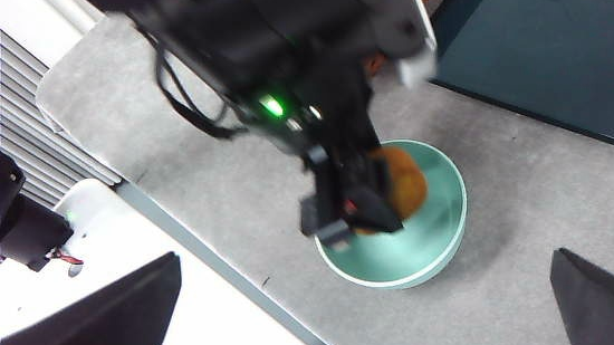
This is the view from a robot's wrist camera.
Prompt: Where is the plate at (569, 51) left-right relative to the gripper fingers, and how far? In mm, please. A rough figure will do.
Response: Right 184 mm.

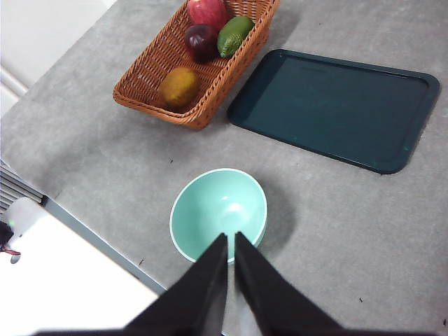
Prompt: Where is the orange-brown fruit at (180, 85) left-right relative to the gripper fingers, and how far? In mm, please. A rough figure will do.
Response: Left 78 mm.

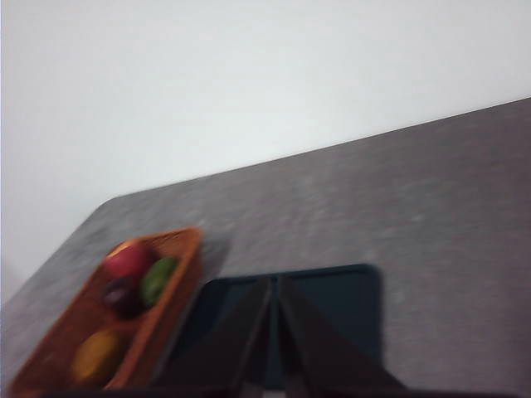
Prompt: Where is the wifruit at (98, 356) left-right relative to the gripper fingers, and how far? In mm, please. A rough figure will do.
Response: Left 215 mm.

